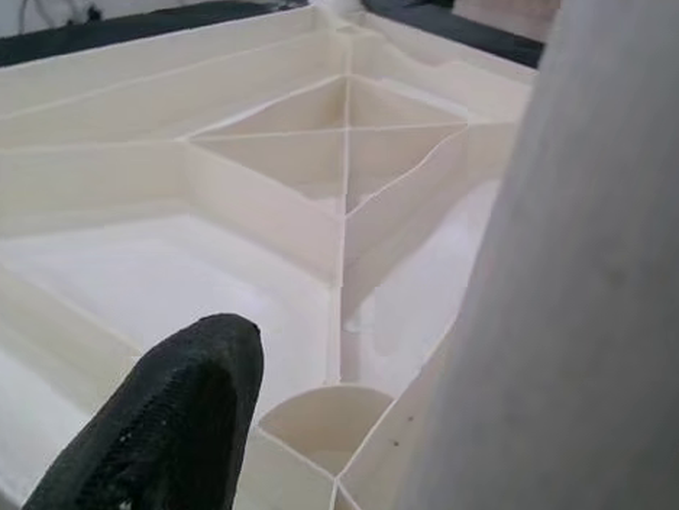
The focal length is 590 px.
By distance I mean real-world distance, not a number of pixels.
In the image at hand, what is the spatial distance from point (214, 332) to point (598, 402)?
5.5 centimetres

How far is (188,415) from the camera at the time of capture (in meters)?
0.073

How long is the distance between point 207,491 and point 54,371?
96 millimetres

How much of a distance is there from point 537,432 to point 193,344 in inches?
1.91

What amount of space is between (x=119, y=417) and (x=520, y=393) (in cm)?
4.7

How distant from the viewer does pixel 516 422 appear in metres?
0.060

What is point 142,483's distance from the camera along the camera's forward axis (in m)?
0.064

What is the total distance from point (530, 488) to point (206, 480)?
0.041m

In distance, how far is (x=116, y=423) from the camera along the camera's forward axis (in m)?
0.070

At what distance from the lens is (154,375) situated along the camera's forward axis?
78 millimetres

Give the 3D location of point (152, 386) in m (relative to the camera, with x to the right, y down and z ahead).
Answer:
(-0.023, 0.017, 0.075)

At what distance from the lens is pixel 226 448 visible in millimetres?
83

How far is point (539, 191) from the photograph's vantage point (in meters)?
0.056

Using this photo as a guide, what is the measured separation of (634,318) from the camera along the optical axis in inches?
2.06

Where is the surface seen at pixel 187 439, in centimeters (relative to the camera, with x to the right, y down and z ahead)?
(-1.8, 2.2, 7.2)

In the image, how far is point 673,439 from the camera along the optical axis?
5.4cm

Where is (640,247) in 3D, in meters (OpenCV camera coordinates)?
(0.027, -0.001, 0.051)

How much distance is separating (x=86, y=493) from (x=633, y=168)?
0.064 metres
